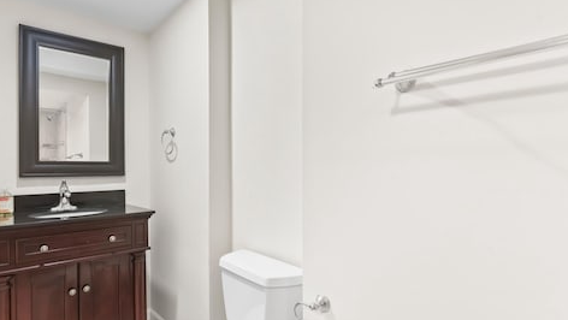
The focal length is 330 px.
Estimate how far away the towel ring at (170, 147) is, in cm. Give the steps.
Opposite edges: (167, 128), (171, 163)
True size ≈ 24.0 cm
Size in pixels = √((171 - 167)² + (163 - 128)²) = 35 px
Depth = focal length · true size / size in pixels = 330 · 24.0 / 35 = 226.3 cm
